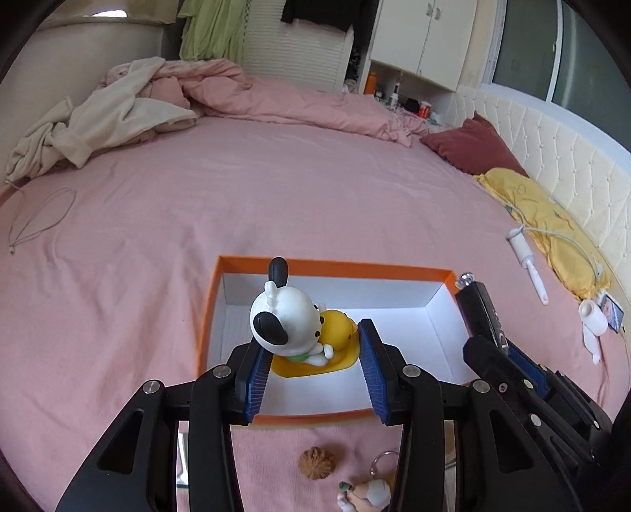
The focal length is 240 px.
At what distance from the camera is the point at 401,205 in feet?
1.459

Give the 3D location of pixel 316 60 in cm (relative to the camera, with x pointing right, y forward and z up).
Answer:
(2.0, 103.7, 117.1)

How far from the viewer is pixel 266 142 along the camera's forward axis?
58.7 cm

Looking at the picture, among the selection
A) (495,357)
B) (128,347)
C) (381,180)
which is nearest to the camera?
(495,357)

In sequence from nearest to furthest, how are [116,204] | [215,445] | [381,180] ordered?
[215,445] < [116,204] < [381,180]

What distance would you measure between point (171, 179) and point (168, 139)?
303 mm

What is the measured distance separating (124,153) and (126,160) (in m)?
0.069

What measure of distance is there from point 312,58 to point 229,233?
135.4 centimetres

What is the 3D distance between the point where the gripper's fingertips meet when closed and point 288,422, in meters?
0.058

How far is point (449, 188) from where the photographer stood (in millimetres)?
597

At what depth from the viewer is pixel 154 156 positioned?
1.505 ft

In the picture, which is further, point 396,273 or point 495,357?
point 396,273

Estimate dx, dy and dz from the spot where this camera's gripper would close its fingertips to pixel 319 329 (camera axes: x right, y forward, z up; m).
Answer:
(0.003, -0.038, 0.009)

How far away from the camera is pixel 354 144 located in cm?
70.1

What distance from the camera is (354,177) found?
0.501 m

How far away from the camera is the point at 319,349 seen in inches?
3.79

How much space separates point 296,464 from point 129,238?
13.07 inches

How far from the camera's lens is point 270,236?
31.5cm

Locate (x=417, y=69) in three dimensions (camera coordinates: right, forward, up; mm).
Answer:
(648, 1038, 1207)

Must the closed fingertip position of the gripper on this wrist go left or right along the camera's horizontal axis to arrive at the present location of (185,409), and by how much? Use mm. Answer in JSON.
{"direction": "left", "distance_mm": 41}

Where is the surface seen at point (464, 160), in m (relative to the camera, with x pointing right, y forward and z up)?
(0.599, 0.764, 0.409)

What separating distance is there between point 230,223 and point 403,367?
0.983 feet

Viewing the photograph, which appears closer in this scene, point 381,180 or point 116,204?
point 116,204

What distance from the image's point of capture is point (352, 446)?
154mm

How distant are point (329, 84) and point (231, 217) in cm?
131.5

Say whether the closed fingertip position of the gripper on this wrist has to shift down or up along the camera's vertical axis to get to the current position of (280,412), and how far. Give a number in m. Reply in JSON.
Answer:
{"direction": "down", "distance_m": 0.086}

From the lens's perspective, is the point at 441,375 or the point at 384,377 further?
the point at 441,375
